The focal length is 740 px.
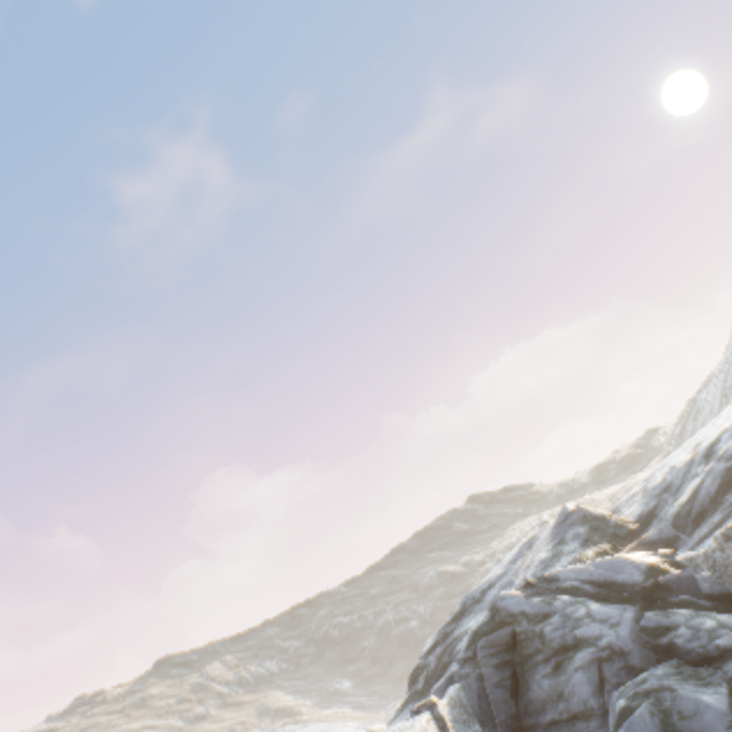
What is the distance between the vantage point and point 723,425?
31.3 meters

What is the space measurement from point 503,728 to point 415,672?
475 inches

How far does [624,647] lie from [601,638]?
661 millimetres

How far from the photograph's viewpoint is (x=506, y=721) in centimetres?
2084

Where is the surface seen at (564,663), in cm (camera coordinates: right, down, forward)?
(536, 811, 1971)

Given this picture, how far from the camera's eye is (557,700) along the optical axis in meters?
19.7

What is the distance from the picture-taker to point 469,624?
2930 cm

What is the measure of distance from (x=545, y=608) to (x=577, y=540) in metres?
7.40

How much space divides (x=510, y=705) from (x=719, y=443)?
49.9 ft

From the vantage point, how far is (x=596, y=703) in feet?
60.4

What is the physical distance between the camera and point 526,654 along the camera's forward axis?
68.9 ft

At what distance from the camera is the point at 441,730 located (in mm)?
17493

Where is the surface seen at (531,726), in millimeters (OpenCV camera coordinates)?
(4663, 10178, 20454)

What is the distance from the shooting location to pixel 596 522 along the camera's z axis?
2939 centimetres

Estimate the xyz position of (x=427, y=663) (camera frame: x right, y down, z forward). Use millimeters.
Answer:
(2698, 13024, 31731)

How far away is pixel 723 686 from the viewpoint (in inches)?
670

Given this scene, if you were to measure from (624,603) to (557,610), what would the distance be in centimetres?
188

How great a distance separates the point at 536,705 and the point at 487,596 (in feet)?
30.3
